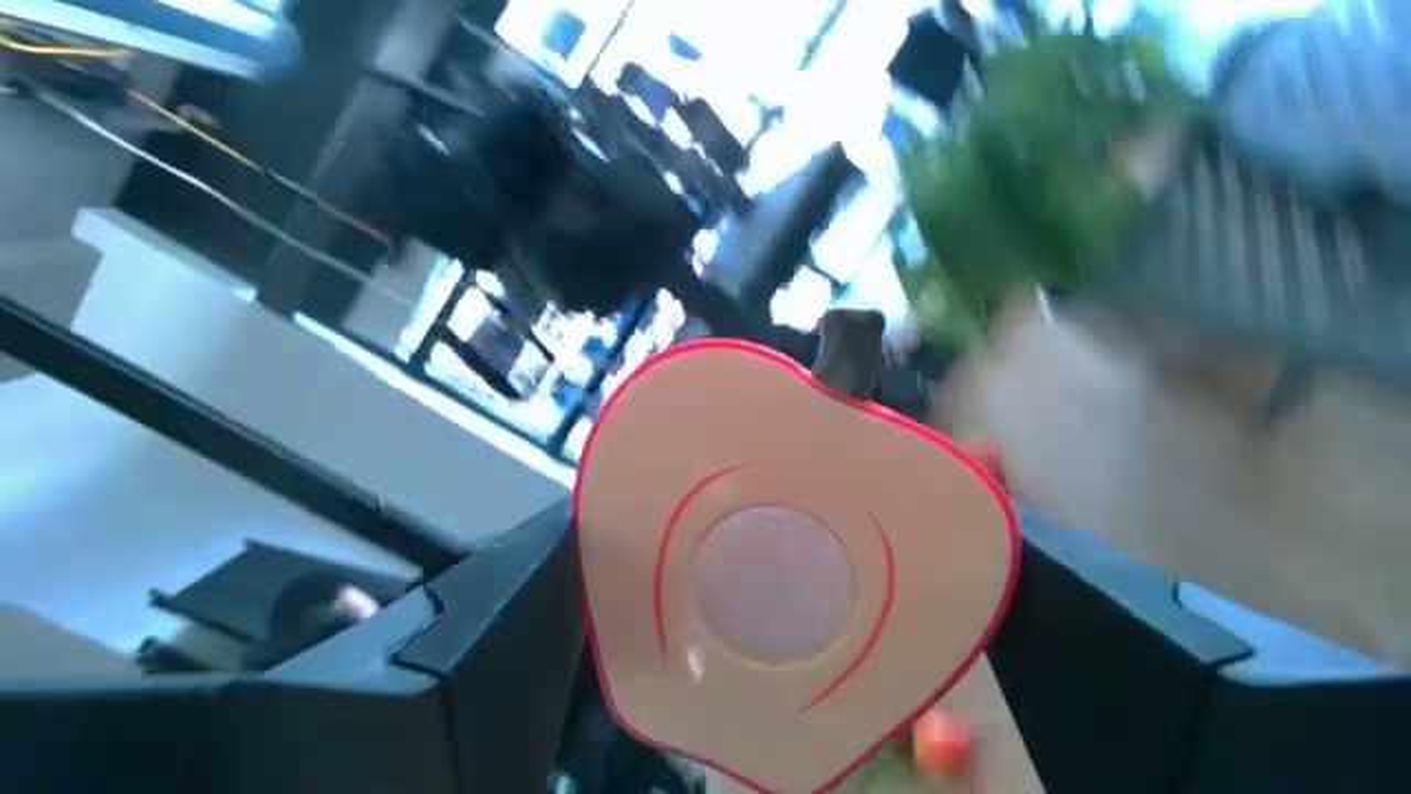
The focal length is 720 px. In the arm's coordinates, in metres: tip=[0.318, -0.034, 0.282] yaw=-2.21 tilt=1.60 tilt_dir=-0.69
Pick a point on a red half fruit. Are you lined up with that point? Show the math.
Red half fruit: pixel (796, 561)
Going straight down, the gripper lands: below the picture
Offset right in the picture ≈ 0.004 m
Offset up in the picture ≈ -0.020 m (measured in the arm's xy plane; from this camera angle, the point appears above the landing spot)
Picture right, in the arm's axes = (cos(yaw), sin(yaw)) = (cos(-2.21), sin(-2.21)) = (-0.597, -0.803)
Picture up, in the arm's axes = (-sin(yaw), cos(yaw)) = (0.803, -0.597)
Move = offset right * picture right + offset up * picture up = 0.004 * (-0.597, -0.803) + (-0.020) * (0.803, -0.597) = (-0.018, 0.009) m
Goal = tip + move = (0.318, -0.034) + (-0.018, 0.009) = (0.300, -0.025) m
Distance to move = sqrt((-0.018)^2 + 0.009^2) = 0.02012 m
Lined up (within 0.02 m)? 0.02012 >= 0.02, so no
